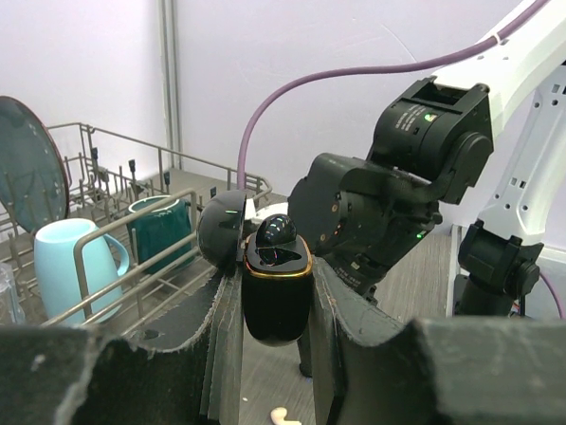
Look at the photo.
Prompt: Which has the larger depth value, the surface at (477, 205) or the surface at (241, 253)?
Response: The surface at (477, 205)

Prompt: Quick one: the surface at (58, 235) or the gold-rimmed case at (276, 297), which is farther out from the camera?
Response: The surface at (58, 235)

Prompt: How far off is the surface at (175, 331) from whoever took this picture? Roughly is fine.
Response: 74mm

Prompt: the depth at the surface at (389, 258)? Roughly is fine.
Response: 309mm

